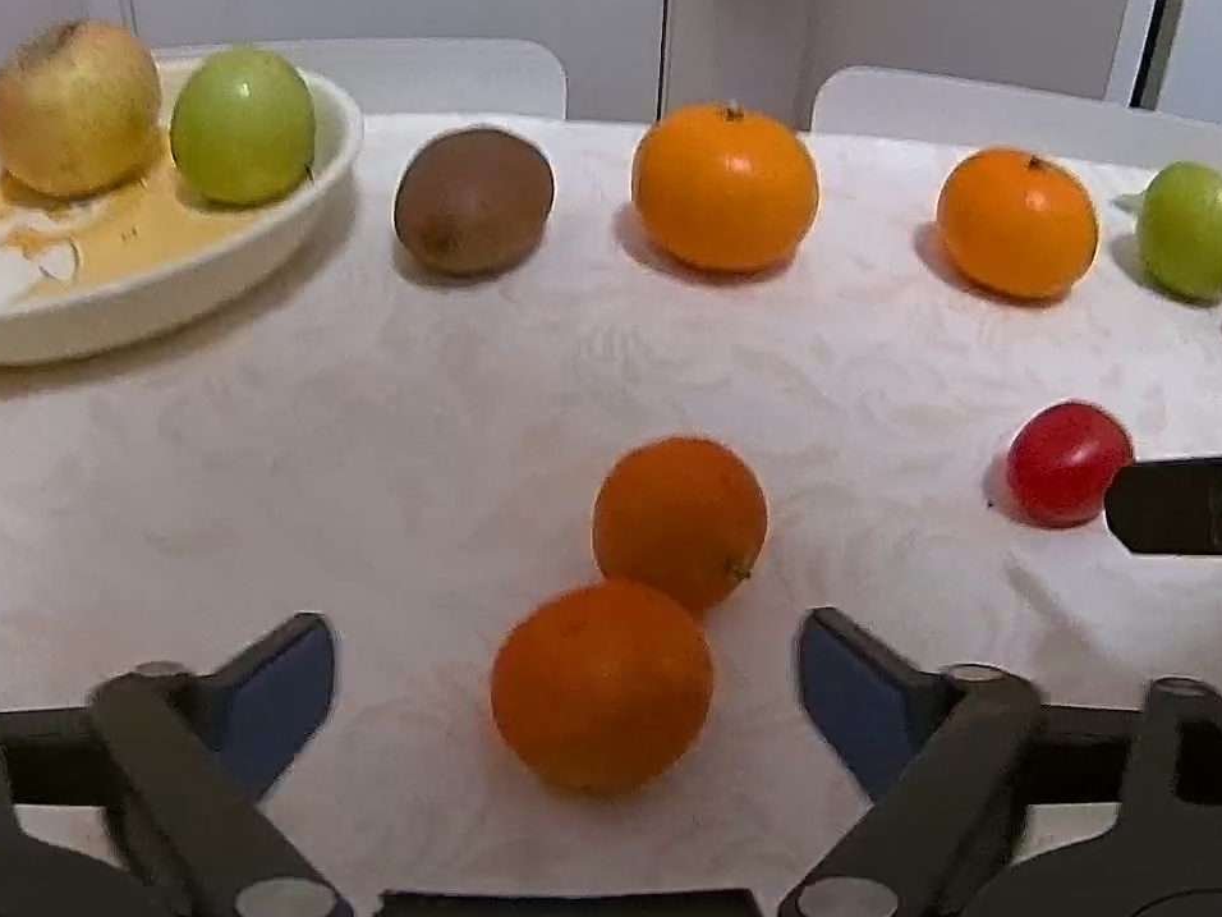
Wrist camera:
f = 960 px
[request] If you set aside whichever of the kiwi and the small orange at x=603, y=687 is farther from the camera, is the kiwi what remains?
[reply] no
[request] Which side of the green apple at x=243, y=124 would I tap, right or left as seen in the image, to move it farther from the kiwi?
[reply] right
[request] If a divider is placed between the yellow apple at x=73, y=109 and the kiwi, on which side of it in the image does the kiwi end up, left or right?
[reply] right
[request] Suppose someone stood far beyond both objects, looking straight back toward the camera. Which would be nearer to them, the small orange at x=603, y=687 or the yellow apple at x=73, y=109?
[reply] the yellow apple
